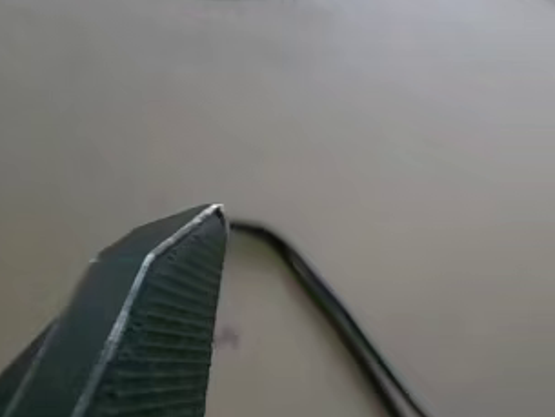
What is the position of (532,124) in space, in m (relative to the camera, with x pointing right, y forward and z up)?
(0.088, 0.239, 0.029)

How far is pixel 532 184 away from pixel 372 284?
6.4cm

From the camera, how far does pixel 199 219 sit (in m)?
0.094

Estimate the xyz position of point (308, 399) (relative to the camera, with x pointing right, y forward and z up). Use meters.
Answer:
(0.008, 0.181, -0.047)

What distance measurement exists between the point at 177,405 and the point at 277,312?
0.386ft

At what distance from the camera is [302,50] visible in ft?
0.856

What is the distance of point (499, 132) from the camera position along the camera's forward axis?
236 mm

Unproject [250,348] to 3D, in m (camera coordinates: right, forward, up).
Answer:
(-0.006, 0.191, -0.036)

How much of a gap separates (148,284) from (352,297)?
12.8cm

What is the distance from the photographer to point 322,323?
7.64 inches

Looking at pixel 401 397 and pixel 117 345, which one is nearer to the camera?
pixel 117 345

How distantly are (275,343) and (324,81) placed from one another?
10.0cm

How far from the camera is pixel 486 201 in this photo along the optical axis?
21.7cm

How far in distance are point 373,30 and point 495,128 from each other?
0.211 ft

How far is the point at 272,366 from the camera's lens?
18.8 centimetres

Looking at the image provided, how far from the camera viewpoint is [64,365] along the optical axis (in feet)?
0.220

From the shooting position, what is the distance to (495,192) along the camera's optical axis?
0.219m

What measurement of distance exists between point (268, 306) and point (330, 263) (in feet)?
0.071

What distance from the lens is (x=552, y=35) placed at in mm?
272
